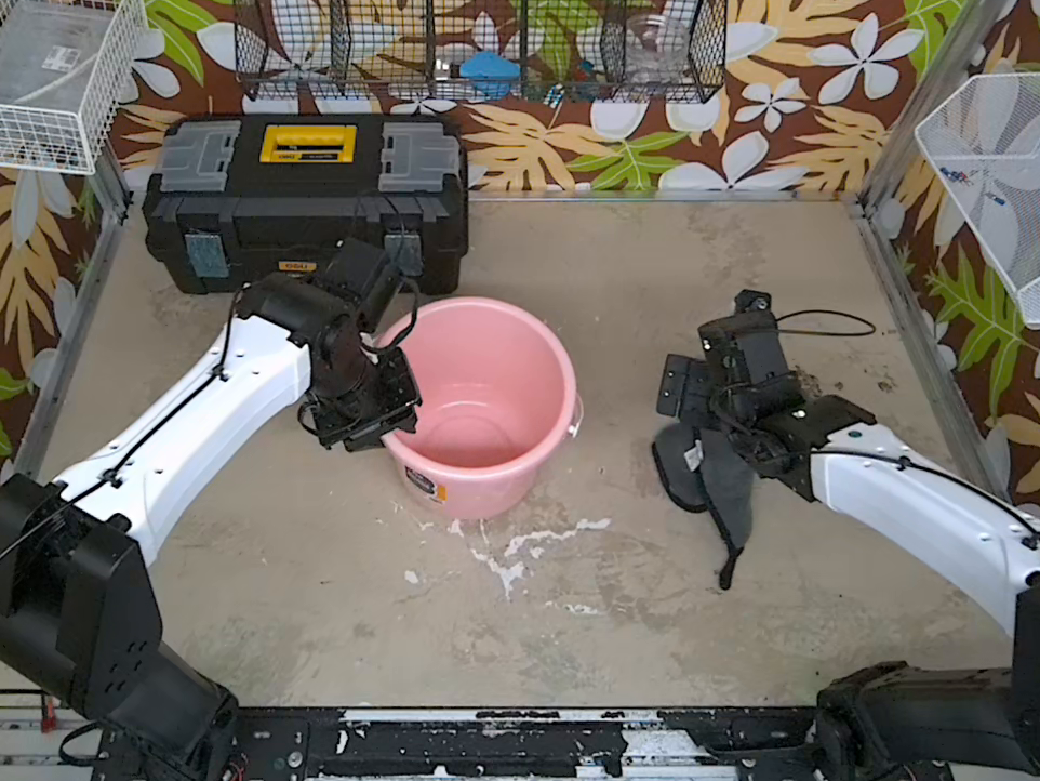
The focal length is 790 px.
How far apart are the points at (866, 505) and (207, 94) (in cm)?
95.4
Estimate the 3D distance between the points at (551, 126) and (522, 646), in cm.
70.5
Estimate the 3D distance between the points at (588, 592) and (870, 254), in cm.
69.8
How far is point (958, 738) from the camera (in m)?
0.547
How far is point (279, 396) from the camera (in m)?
0.555
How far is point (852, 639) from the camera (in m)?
0.832
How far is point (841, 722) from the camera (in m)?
0.670
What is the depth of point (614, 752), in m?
0.764
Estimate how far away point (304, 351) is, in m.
0.564
